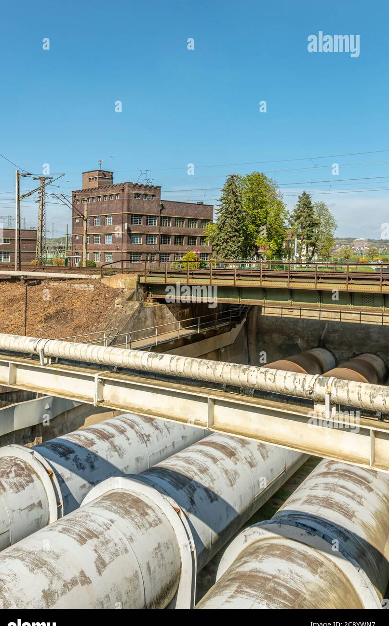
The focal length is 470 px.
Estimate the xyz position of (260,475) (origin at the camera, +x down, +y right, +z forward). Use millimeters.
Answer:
(4347, 1762, 12423)

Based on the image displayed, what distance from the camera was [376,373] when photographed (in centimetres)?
2364

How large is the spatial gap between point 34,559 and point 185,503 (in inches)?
136

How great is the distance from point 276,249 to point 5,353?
4285cm

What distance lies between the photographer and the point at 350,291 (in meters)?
20.5

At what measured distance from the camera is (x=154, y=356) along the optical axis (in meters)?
8.53

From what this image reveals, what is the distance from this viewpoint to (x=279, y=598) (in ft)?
22.8

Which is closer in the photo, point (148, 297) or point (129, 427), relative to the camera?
point (129, 427)

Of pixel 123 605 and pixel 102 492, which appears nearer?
pixel 123 605

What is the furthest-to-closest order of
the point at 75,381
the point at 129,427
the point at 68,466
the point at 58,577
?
1. the point at 129,427
2. the point at 68,466
3. the point at 75,381
4. the point at 58,577

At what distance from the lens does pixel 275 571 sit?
7.44 m

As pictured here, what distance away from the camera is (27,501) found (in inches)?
402

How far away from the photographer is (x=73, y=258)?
6697cm

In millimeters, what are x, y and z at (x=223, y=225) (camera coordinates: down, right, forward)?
(-9630, 3191, 51619)

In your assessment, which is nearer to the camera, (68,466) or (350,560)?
(350,560)

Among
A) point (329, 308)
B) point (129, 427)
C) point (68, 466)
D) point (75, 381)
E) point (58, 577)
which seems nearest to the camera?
point (58, 577)

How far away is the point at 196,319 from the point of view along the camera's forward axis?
2823cm

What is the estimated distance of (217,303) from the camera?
2838cm

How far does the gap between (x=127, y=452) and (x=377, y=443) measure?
8293mm

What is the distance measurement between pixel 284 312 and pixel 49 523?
1943 cm

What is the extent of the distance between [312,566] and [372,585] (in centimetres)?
147

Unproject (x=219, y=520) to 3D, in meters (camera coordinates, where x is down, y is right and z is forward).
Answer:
(4.68, 0.56, 10.50)

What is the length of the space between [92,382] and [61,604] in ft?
12.0
